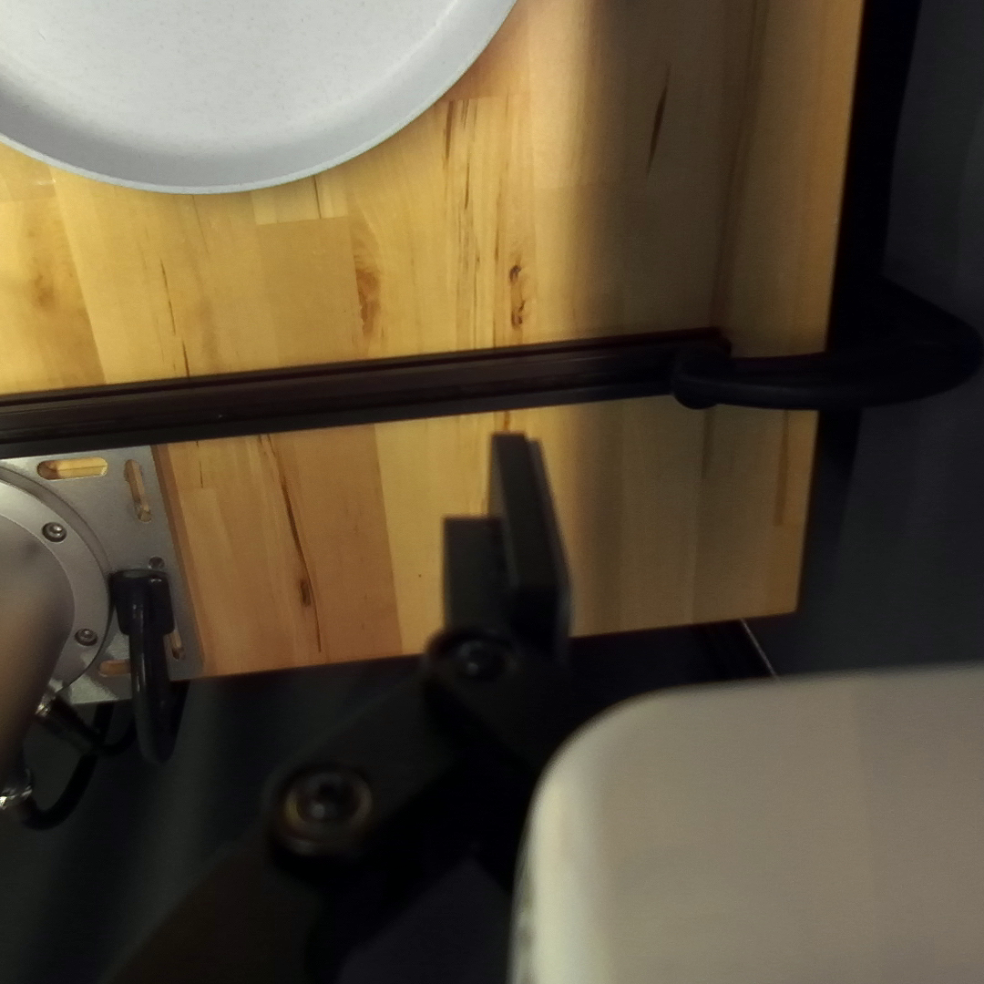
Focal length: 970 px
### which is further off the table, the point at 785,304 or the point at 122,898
point at 122,898

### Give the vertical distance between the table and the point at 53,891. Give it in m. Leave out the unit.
0.023

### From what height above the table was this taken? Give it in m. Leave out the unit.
0.371

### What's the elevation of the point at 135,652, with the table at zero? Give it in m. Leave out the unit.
0.020

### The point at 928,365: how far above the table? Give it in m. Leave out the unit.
0.044

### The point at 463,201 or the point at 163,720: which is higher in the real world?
point at 163,720

